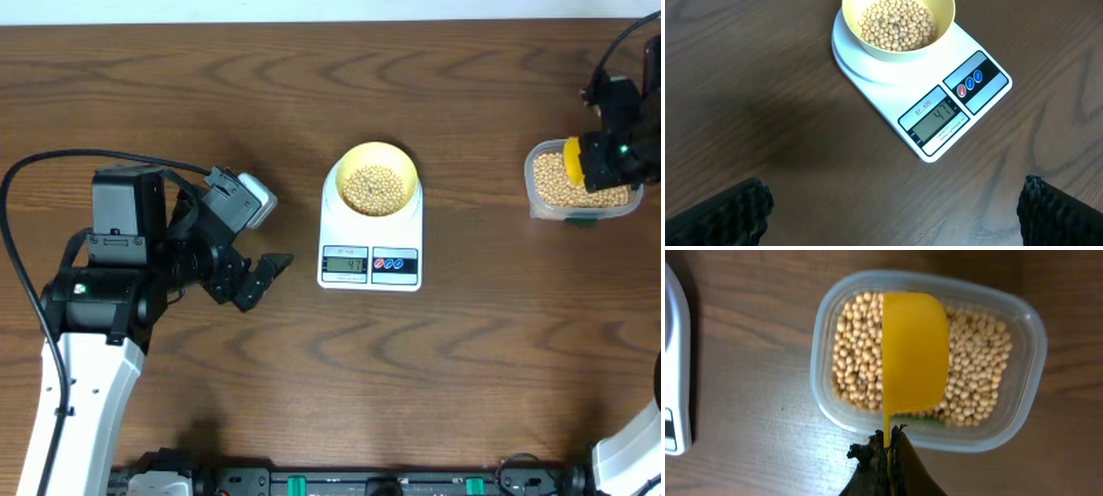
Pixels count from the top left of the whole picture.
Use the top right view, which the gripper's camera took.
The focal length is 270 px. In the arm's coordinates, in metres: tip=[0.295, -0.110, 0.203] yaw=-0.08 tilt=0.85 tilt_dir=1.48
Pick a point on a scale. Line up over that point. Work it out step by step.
Scale: at (962, 94)
Spot straight below the gripper: (892, 206)
Error right in the picture ≈ 0.079 m
Error up in the picture ≈ 0.124 m
Picture right, in the arm's axes = (cos(yaw), sin(yaw)) = (cos(-0.08), sin(-0.08)) = (0.997, -0.080)
Picture up, in the arm's axes = (-sin(yaw), cos(yaw)) = (0.080, 0.997)
Move = error right × picture right + error up × picture up = 0.079 × (0.997, -0.080) + 0.124 × (0.080, 0.997) = (0.089, 0.117) m
New position = tip + move = (0.295, -0.110) + (0.089, 0.117) = (0.384, 0.007) m
Length of the move = √(0.089² + 0.117²) = 0.147 m
Already lined up (within 0.02 m)? 0.147 ≥ 0.02, so no
